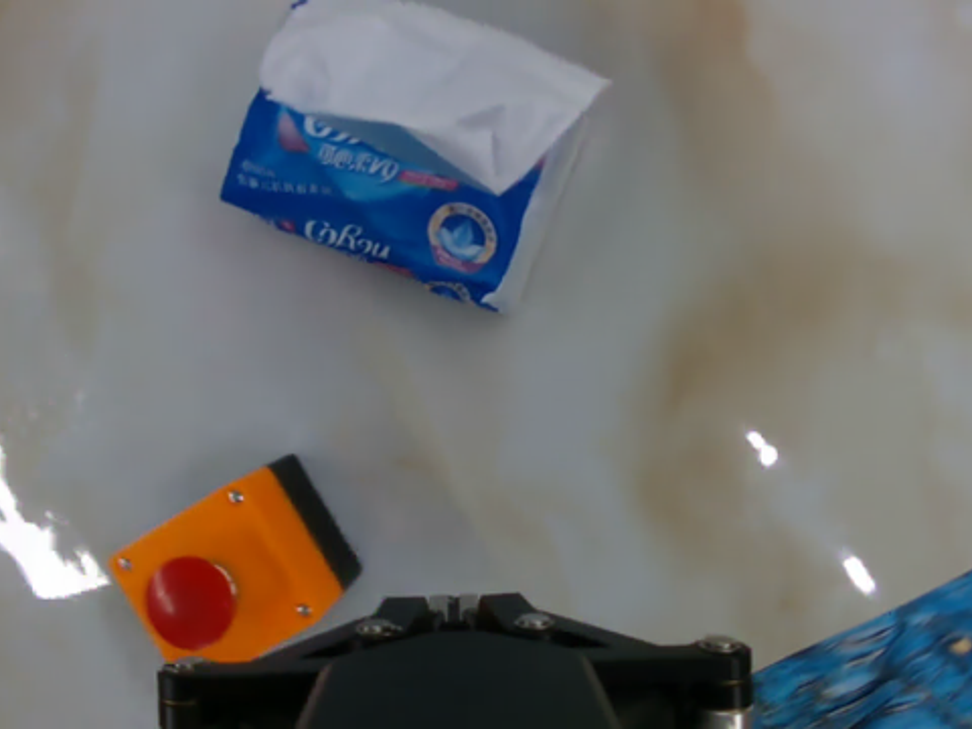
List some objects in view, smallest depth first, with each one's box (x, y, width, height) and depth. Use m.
blue tissue pack: [221, 91, 358, 221], 0.387 m
orange box with red button: [109, 456, 251, 206], 0.397 m

